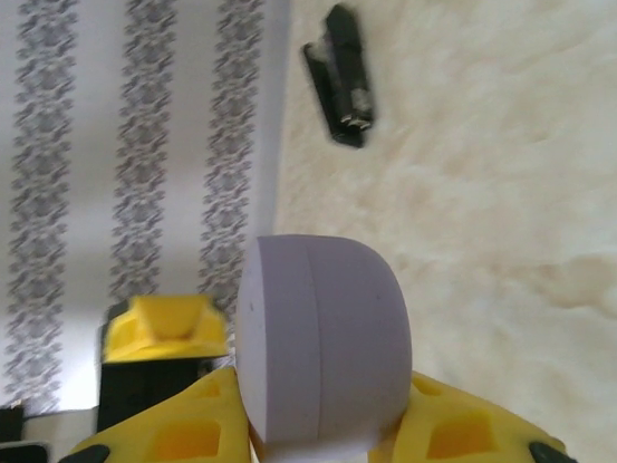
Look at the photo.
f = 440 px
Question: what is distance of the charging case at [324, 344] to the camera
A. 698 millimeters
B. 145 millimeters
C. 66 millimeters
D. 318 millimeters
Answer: C

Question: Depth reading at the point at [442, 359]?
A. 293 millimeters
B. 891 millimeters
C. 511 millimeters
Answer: A

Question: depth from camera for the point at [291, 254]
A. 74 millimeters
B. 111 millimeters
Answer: A

